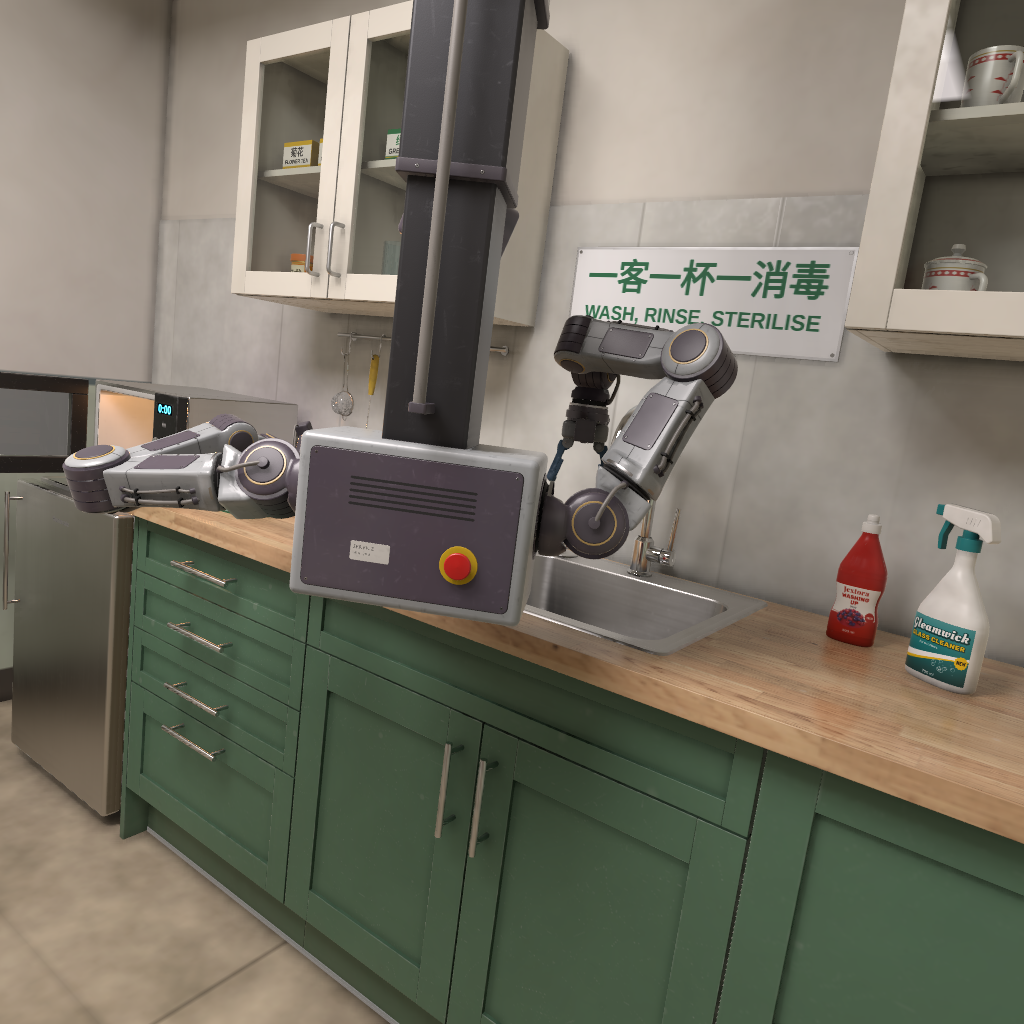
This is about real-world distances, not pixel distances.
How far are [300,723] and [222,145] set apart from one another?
197.4cm

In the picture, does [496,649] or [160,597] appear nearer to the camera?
[496,649]

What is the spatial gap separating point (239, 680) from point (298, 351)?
110.7 centimetres

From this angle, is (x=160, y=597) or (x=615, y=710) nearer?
(x=615, y=710)

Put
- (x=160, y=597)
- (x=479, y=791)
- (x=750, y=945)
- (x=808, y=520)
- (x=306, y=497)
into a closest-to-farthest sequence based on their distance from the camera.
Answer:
(x=306, y=497), (x=750, y=945), (x=479, y=791), (x=808, y=520), (x=160, y=597)

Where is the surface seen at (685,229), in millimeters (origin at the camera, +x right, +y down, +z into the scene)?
(365, -595, 1626)

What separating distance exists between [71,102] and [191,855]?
7.579ft

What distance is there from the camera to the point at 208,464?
104.8 cm

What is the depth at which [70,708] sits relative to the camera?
2.07 metres

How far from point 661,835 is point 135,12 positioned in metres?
2.96

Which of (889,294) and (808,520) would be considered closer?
(889,294)

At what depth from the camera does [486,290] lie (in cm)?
93.5

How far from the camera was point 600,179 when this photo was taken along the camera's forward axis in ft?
5.71

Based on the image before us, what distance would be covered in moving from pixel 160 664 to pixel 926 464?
5.639 feet

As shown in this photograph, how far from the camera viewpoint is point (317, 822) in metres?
1.54

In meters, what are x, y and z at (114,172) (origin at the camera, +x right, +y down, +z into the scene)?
(-1.342, -1.147, 2.607)

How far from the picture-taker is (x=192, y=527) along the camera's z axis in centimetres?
166.0

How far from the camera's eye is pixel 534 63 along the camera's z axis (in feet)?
5.48

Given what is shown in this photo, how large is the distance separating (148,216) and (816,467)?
2.44m

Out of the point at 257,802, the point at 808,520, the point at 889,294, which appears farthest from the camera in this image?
the point at 257,802

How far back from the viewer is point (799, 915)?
995 mm

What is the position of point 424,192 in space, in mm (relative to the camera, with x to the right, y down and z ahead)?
(-103, -376, 909)

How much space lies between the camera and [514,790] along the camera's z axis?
1253mm
